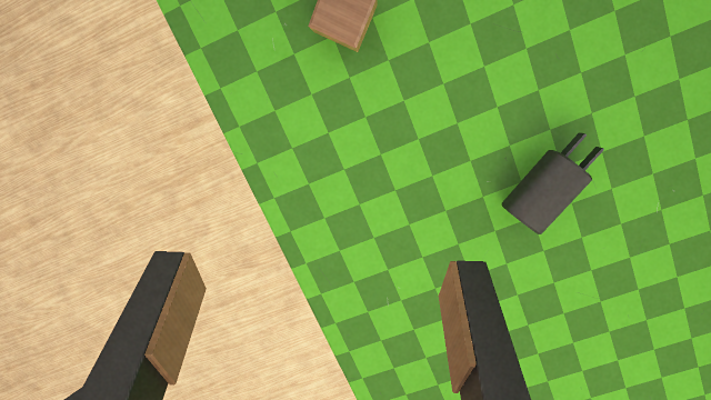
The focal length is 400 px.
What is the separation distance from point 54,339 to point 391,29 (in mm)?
1698

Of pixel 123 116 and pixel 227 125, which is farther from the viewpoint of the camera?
pixel 123 116

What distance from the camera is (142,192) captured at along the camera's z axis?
122.7 centimetres

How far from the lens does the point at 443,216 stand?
9.41 inches

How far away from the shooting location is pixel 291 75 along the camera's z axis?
0.221 metres

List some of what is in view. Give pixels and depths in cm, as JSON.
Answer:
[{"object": "plug", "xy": [550, 187], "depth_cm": 20.9}, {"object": "cube", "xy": [343, 20], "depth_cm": 18.8}]

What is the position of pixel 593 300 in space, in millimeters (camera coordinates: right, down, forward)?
(150, 63, 250)

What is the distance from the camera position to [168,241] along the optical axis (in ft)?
4.161

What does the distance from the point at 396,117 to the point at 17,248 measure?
1576 millimetres

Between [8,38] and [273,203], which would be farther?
[8,38]

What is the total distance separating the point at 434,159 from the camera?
230mm

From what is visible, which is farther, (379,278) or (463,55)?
(379,278)

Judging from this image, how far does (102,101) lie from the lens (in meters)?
1.156

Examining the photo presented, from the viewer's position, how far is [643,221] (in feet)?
0.769

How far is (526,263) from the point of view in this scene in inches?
9.64

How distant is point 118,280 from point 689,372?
57.75 inches

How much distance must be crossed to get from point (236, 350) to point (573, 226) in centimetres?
135.4

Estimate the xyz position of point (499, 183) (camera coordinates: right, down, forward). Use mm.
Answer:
(84, -9, 232)
